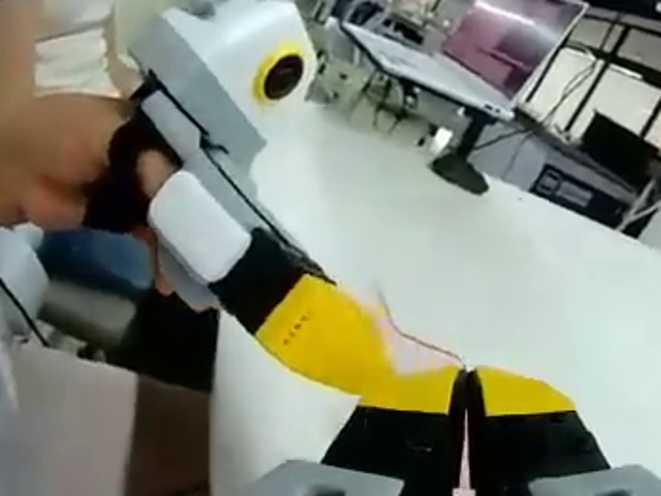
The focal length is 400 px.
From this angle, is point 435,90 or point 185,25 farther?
point 435,90

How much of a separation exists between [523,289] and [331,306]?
0.350m

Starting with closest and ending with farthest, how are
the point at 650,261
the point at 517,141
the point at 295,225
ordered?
the point at 295,225
the point at 650,261
the point at 517,141

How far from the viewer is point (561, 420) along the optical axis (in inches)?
2.83

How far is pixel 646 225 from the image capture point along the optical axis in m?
2.193

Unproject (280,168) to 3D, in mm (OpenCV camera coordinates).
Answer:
(-54, -81, 416)

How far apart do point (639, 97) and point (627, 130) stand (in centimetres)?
61.1

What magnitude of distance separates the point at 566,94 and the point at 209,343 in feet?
16.383

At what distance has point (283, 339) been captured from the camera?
0.117 metres

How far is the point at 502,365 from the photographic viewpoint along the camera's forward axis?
28.3cm

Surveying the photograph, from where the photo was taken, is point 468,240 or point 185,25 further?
point 468,240

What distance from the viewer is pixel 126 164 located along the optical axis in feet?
0.431

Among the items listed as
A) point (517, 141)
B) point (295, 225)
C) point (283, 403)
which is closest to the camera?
point (283, 403)

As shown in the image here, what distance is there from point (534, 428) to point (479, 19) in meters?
0.882

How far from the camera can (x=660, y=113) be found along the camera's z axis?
8.899 feet

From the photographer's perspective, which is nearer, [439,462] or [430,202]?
[439,462]

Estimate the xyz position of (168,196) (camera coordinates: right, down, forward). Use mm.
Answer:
(-51, -13, 116)

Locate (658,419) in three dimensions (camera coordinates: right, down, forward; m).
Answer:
(0.288, 0.184, 0.266)

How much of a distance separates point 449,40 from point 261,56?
32.38 inches

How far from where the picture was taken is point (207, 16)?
0.469ft

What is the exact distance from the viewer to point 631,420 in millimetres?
258

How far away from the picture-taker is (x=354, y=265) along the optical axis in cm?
32.8

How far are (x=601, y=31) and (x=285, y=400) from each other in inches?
204.98
